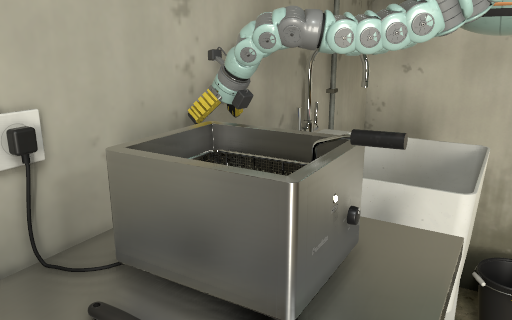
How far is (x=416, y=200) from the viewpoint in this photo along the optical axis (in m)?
1.062

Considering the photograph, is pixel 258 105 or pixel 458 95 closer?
pixel 258 105

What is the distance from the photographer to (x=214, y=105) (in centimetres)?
89.9

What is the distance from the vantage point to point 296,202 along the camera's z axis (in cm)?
50.1

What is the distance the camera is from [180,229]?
0.600 metres

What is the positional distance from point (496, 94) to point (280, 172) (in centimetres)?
154.2

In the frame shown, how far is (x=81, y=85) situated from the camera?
0.751 m

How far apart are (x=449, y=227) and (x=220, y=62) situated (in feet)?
2.184

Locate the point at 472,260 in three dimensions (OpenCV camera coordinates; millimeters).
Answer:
(1062, 493, 2123)

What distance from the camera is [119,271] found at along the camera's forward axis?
2.266ft

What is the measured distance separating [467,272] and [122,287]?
6.523 feet

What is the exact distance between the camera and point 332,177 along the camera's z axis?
0.591 metres

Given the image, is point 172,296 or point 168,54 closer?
point 172,296

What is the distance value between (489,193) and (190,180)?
1865mm

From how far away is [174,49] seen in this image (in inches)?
37.00

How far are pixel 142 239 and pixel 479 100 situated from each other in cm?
179.3

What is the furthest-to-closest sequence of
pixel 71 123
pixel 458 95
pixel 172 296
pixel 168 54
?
pixel 458 95 → pixel 168 54 → pixel 71 123 → pixel 172 296

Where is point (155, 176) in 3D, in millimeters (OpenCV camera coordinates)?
(-140, 23, 601)

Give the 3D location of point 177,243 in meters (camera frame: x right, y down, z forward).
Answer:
(-0.111, 0.118, 0.609)

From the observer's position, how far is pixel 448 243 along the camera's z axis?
0.784 metres

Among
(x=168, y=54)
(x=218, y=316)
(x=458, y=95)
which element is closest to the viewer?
(x=218, y=316)

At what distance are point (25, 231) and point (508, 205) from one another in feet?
6.562

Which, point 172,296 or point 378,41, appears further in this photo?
point 378,41
